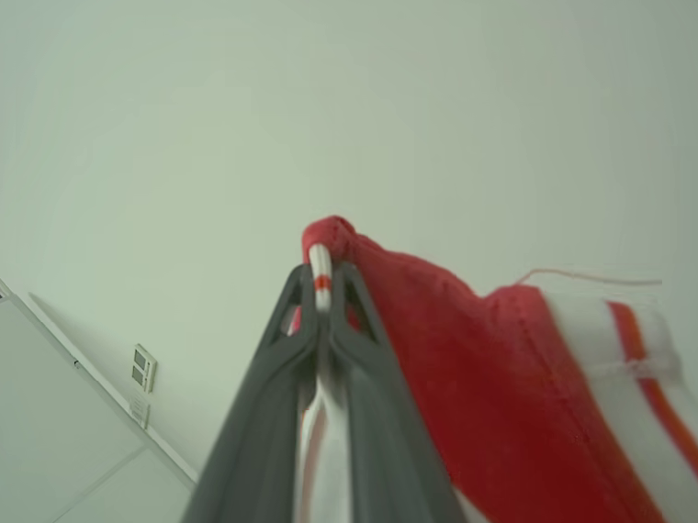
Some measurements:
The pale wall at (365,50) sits 0.535 m from the camera.
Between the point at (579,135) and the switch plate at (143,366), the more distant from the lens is the switch plate at (143,366).
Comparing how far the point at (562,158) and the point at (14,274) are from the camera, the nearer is the point at (562,158).
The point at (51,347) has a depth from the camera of 1.261 m.
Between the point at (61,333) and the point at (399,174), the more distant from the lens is the point at (61,333).
